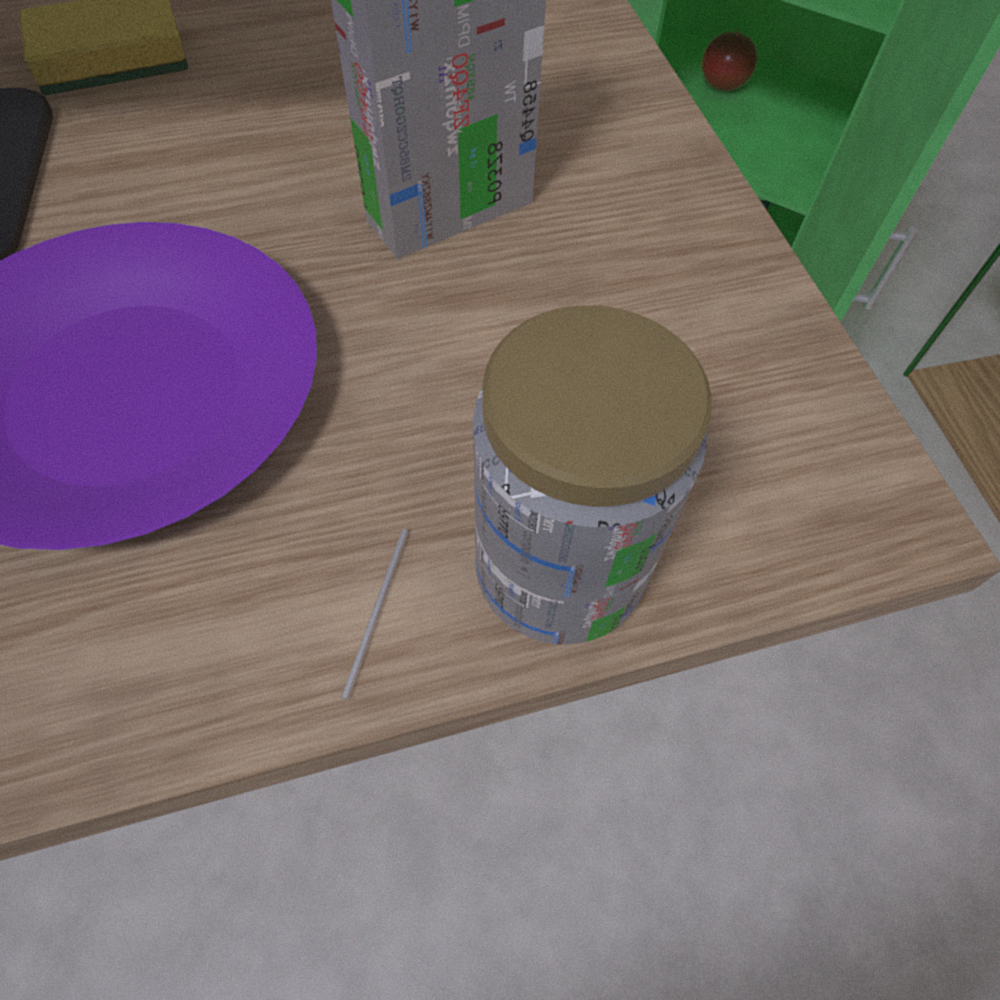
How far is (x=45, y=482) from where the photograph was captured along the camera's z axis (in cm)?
36.2

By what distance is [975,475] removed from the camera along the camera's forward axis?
116.3cm

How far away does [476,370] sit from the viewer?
40.8cm

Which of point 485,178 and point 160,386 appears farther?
point 485,178

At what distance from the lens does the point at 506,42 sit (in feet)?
1.239

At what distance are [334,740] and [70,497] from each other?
0.171 metres

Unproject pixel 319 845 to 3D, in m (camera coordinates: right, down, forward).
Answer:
(-0.211, 0.404, 0.897)

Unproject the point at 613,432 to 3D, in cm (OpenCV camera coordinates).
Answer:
(3.4, -2.0, 22.7)

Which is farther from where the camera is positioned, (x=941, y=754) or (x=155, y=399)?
(x=941, y=754)

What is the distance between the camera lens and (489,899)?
2.864ft

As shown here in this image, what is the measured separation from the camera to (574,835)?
0.908 meters

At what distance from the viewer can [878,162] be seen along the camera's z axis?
82.3 cm

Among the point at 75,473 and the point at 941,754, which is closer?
the point at 75,473

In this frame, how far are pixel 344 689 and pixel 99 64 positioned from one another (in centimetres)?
46.6

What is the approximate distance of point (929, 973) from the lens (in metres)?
0.846

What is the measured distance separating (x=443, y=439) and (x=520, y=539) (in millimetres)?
140
